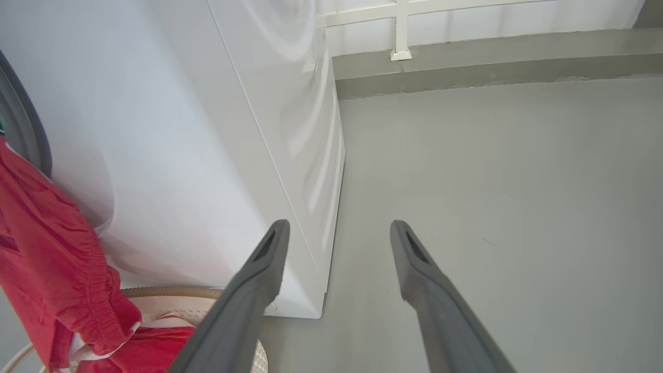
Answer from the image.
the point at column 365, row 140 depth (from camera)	0.743 m
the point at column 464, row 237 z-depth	0.475 m
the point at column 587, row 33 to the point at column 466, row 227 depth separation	0.372 m
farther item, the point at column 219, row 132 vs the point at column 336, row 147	the point at column 336, row 147
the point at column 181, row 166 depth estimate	0.173 m
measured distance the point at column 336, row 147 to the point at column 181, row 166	0.408 m
